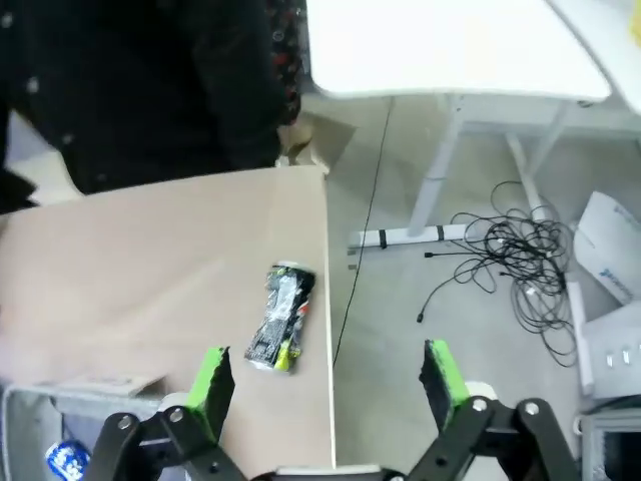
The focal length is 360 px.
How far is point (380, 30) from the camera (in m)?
0.580
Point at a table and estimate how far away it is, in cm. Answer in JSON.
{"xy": [151, 262], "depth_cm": 44.3}
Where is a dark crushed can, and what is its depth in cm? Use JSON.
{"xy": [281, 319], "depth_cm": 35.4}
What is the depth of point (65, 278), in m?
0.449
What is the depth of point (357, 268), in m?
1.320
